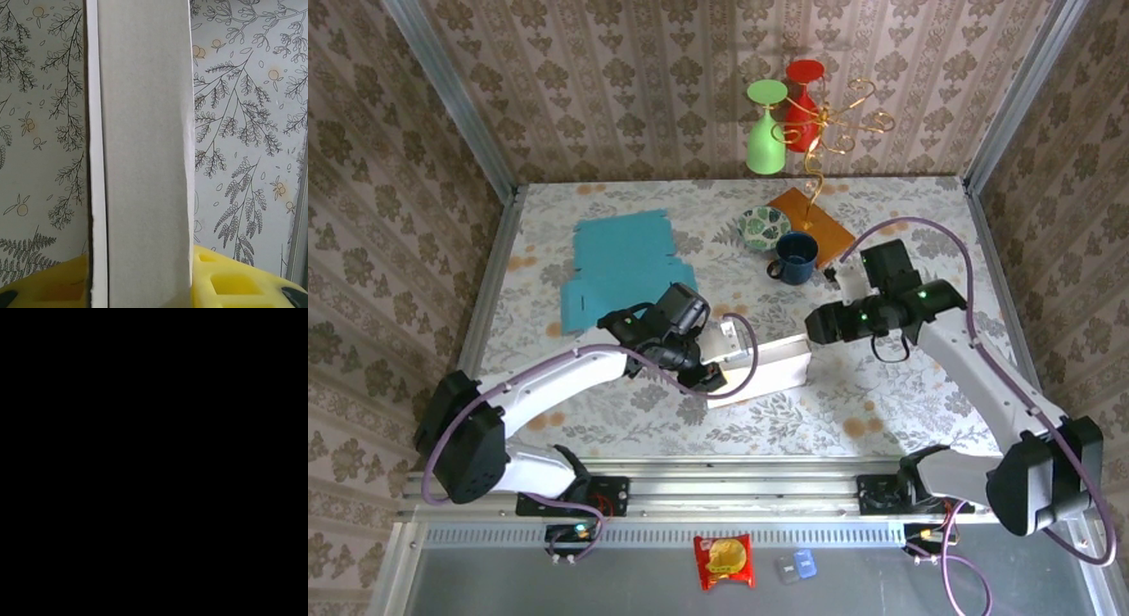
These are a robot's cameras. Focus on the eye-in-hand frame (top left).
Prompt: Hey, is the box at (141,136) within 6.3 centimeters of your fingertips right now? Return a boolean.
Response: true

